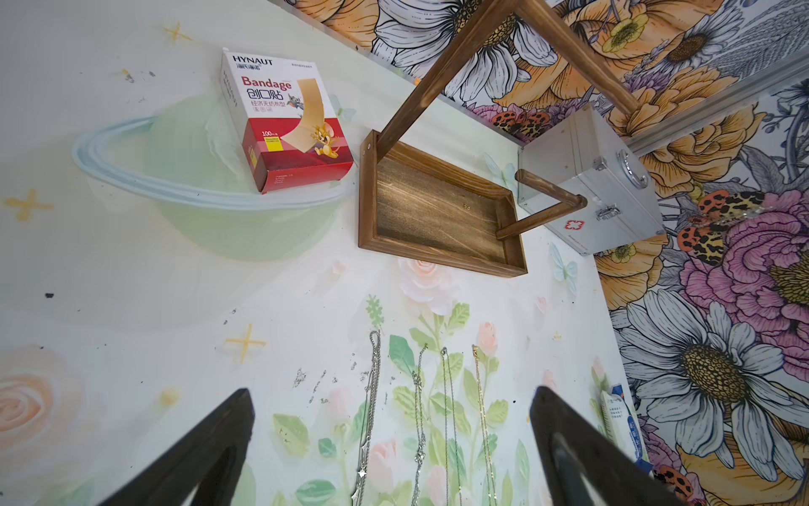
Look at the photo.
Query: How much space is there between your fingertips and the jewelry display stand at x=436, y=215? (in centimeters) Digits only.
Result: 37.5
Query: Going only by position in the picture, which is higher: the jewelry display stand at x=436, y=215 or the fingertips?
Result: the jewelry display stand at x=436, y=215
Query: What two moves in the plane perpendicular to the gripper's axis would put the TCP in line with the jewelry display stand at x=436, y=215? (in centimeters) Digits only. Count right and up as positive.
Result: (6.5, -7.7)
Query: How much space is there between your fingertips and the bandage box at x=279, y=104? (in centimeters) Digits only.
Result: 31.3
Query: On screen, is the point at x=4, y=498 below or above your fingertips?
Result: below
